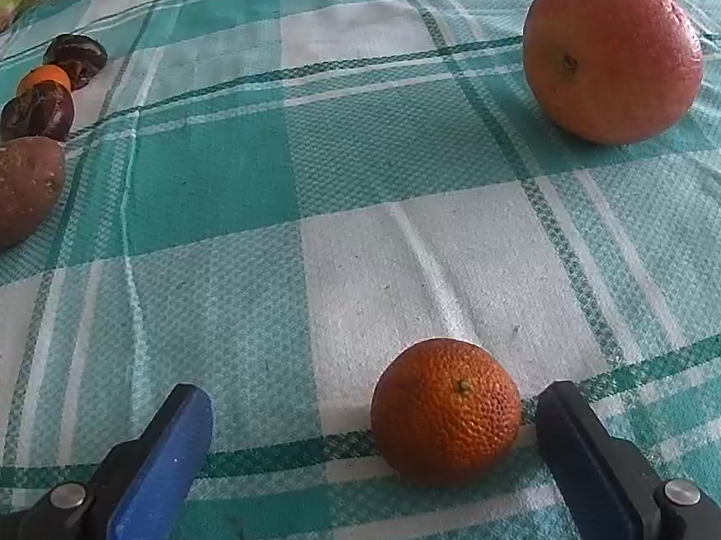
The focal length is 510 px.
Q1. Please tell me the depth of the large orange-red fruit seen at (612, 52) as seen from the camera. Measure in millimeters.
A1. The large orange-red fruit seen at (612, 52) sits about 145 millimeters away.

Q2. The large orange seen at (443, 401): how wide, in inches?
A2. 1.2 inches

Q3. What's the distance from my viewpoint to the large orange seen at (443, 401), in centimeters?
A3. It's roughly 9.7 centimeters from the lens.

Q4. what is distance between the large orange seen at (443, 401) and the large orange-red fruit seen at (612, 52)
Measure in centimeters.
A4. They're about 12.6 centimeters apart.

